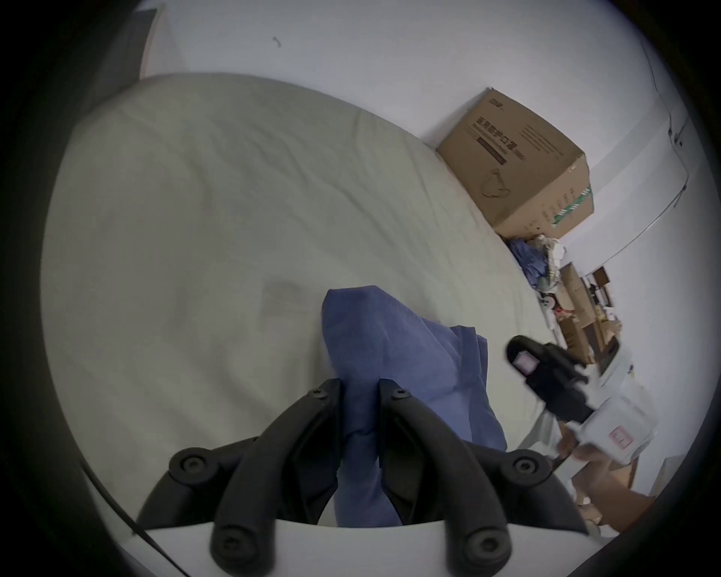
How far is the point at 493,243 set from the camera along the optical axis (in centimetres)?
59.6

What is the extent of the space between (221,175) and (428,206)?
397mm

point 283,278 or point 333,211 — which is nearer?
point 283,278

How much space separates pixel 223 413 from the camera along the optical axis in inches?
4.58

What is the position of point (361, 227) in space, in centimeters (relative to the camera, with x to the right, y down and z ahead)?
(0.0, -8.4, 28.1)

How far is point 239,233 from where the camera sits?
188 millimetres

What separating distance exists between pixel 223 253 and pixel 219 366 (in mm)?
101

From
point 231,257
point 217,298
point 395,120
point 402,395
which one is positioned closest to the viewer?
point 402,395

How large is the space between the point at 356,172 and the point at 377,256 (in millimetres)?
193

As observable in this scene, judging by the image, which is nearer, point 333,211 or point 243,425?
point 243,425

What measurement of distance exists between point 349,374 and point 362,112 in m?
0.935

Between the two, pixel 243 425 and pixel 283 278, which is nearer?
pixel 243 425

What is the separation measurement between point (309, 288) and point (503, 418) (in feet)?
1.149

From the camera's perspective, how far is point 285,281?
19.2 centimetres

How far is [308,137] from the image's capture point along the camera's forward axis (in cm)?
34.3

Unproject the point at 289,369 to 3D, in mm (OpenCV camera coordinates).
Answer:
(-57, 65, 157)

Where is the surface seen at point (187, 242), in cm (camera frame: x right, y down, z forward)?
(-16.4, -4.4, 15.5)

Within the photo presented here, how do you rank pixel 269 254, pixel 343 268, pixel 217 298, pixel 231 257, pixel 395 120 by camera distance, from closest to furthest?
pixel 217 298 < pixel 231 257 < pixel 269 254 < pixel 343 268 < pixel 395 120

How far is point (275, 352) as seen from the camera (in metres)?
0.158

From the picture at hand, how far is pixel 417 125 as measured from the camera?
834 mm

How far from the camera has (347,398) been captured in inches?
3.82

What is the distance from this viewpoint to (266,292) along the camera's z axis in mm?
177

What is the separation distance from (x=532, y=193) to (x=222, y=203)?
87.8 cm
